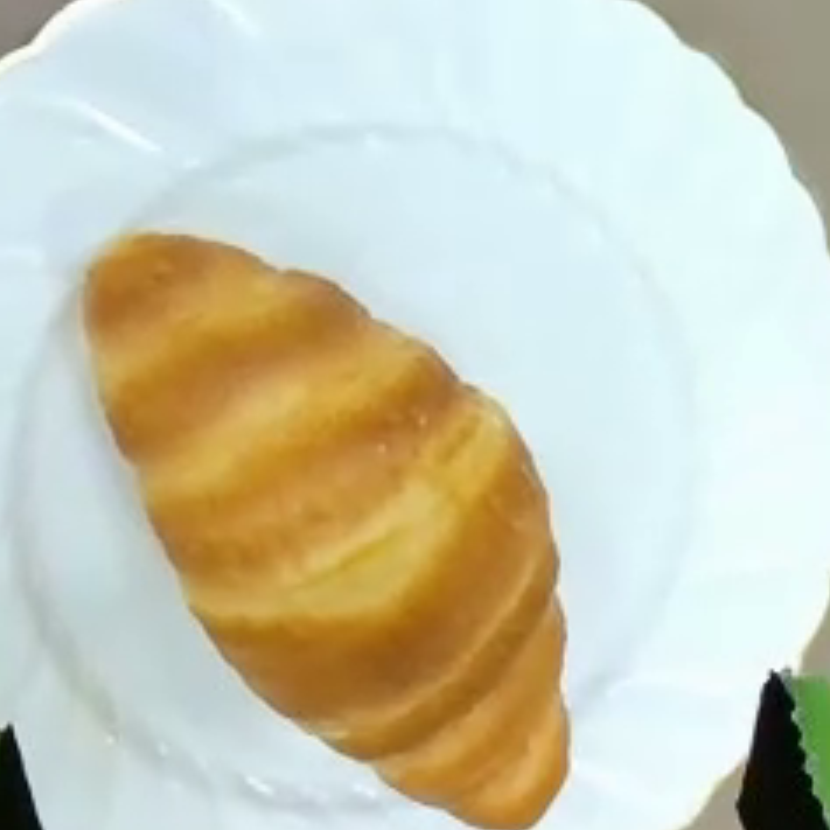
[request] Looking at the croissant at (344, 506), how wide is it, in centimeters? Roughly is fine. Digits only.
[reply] 7
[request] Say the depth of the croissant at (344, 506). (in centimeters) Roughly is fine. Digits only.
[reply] 22
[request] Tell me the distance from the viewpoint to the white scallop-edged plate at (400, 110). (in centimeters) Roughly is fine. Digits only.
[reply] 24
